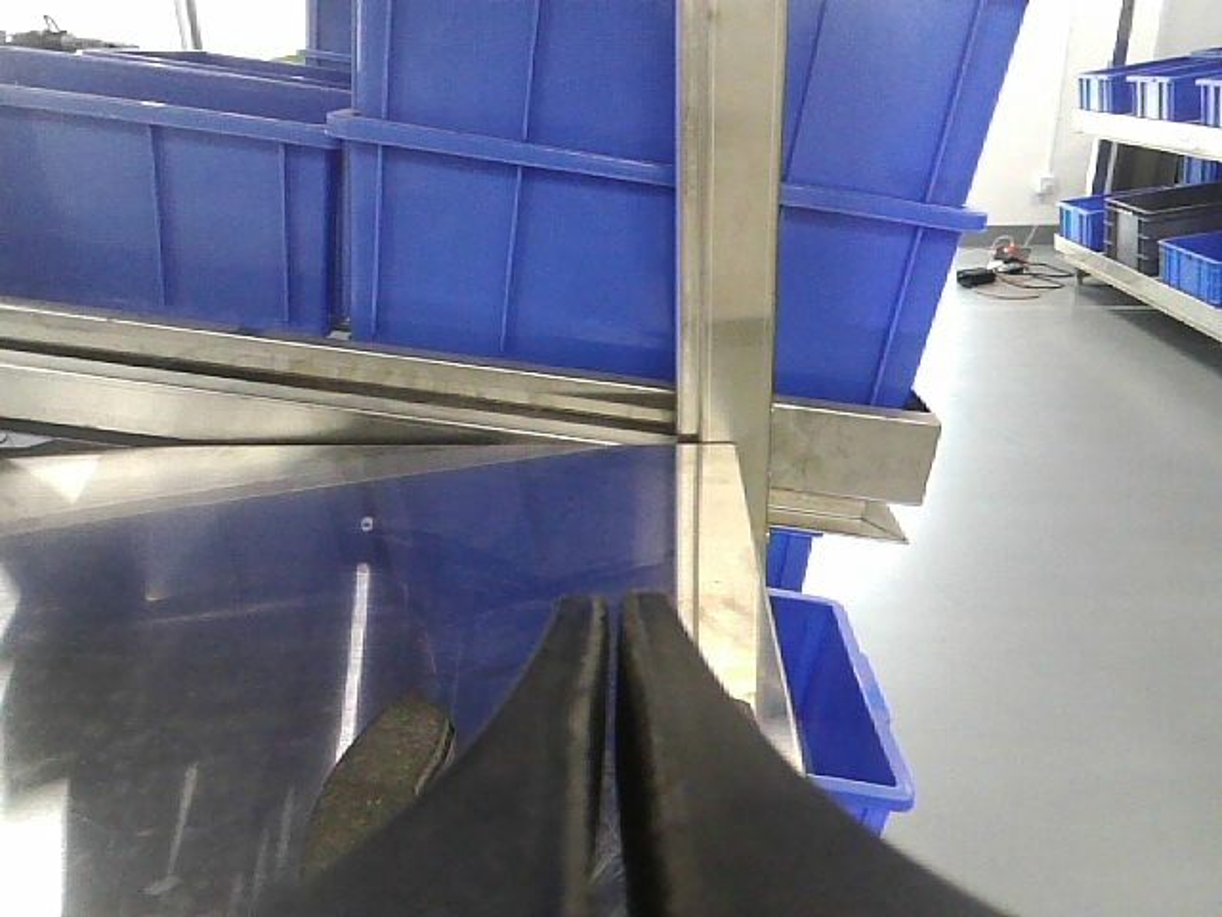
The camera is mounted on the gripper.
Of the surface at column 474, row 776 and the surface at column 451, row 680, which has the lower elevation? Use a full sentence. Of the surface at column 474, row 776 and the surface at column 451, row 680, the surface at column 451, row 680 is lower.
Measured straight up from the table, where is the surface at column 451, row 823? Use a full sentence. Relative to the table, the height of the surface at column 451, row 823 is 19.1 cm.
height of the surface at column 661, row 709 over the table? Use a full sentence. Relative to the table, the height of the surface at column 661, row 709 is 18.6 cm.
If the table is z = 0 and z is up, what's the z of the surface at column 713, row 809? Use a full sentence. Relative to the table, the height of the surface at column 713, row 809 is 19.0 cm.
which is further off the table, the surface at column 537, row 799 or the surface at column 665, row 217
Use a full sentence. Of the surface at column 537, row 799 and the surface at column 665, row 217, the surface at column 537, row 799 is higher.
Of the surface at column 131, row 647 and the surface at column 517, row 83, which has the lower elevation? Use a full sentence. Of the surface at column 131, row 647 and the surface at column 517, row 83, the surface at column 131, row 647 is lower.
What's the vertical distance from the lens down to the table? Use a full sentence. The lens's height over the table is 24.4 cm.
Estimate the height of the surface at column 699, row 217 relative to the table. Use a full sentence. Measured up from the table, the surface at column 699, row 217 is at 15.2 cm.
